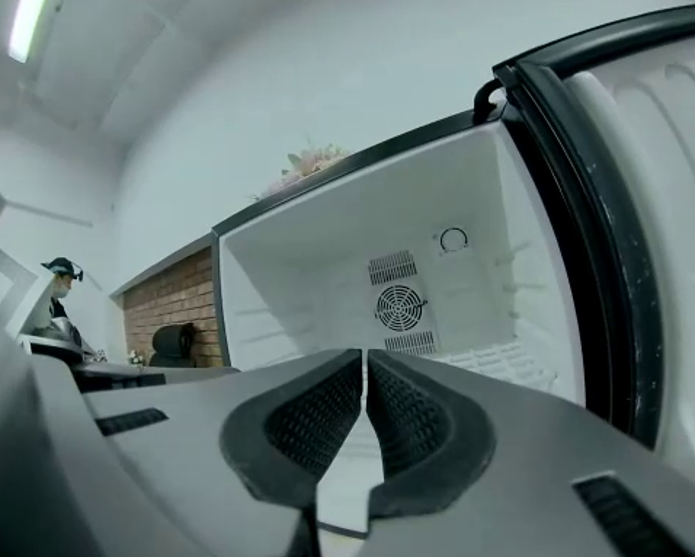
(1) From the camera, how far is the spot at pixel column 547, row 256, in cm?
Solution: About 13.7 cm
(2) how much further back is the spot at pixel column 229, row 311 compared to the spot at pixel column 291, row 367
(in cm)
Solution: About 21.0 cm
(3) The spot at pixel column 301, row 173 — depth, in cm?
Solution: About 30.2 cm
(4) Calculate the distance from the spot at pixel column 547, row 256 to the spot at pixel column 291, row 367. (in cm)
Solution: About 19.6 cm
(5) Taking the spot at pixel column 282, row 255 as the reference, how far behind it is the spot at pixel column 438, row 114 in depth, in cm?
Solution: About 8.2 cm
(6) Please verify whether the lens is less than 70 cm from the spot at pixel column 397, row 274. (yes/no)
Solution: Yes
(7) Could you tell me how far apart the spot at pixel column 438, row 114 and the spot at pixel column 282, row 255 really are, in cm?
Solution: About 54.1 cm
